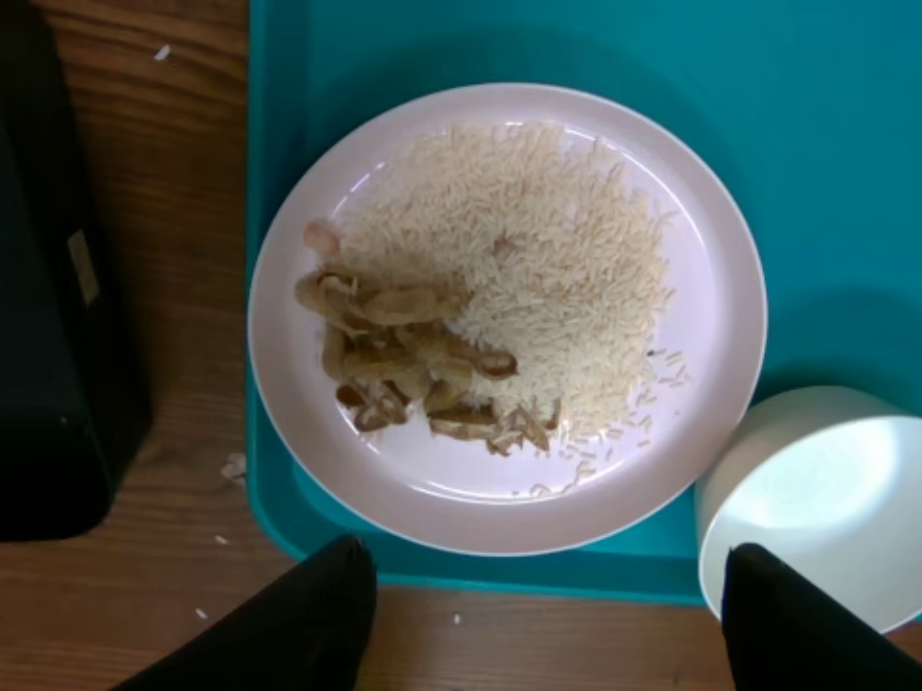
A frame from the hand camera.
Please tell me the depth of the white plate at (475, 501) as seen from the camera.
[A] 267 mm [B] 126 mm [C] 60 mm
[A]
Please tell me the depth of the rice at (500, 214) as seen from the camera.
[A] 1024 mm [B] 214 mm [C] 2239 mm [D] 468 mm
[B]
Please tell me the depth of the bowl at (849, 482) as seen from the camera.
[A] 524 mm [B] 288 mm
[B]
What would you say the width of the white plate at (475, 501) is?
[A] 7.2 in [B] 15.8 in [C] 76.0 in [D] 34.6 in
[A]
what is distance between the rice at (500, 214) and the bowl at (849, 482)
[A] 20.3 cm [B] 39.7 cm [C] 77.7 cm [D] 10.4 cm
[A]
